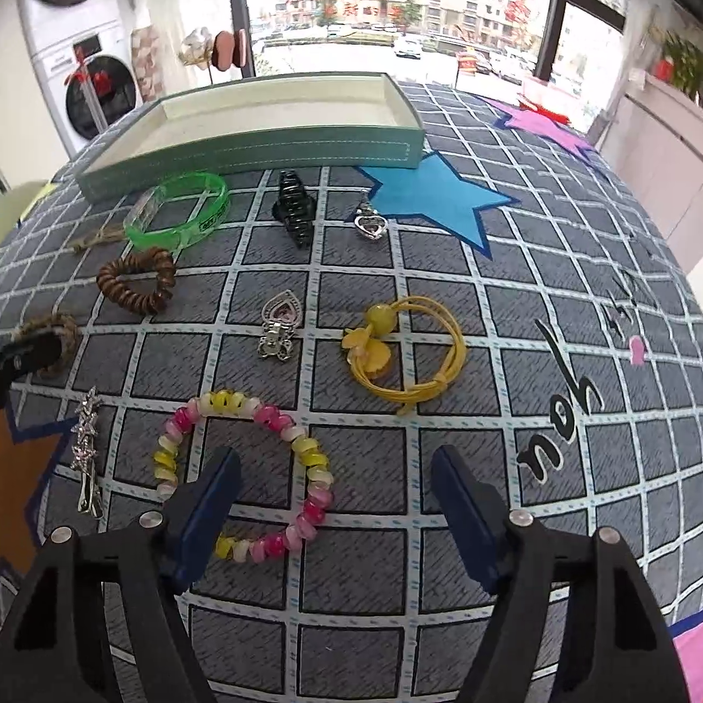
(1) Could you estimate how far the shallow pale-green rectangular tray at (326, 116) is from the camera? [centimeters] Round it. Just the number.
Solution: 26
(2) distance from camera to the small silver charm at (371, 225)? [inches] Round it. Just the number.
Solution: 7
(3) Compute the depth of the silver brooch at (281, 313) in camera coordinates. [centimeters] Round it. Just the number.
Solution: 15
